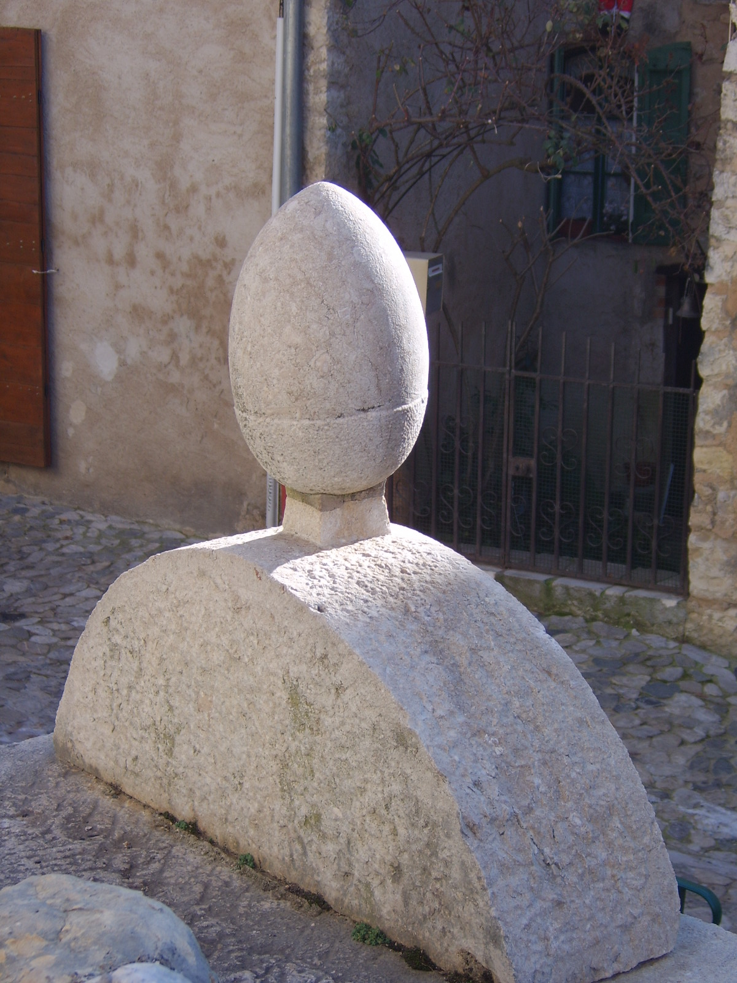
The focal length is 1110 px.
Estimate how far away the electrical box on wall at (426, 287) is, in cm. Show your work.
Edges: (410, 251), (432, 314)
True size ≈ 35.2 cm
Size in pixels = √((432 - 410)² + (314 - 251)²) = 67 px
Distance from the camera = focal length × true size / size in pixels = 1110 × 35.2 / 67 = 583.2 cm
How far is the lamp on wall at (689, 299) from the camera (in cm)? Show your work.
Edges: (689, 276), (696, 318)
True size ≈ 27.2 cm
Size in pixels = √((696 - 689)² + (318 - 276)²) = 43 px
Distance from the camera = focal length × true size / size in pixels = 1110 × 27.2 / 43 = 702.1 cm
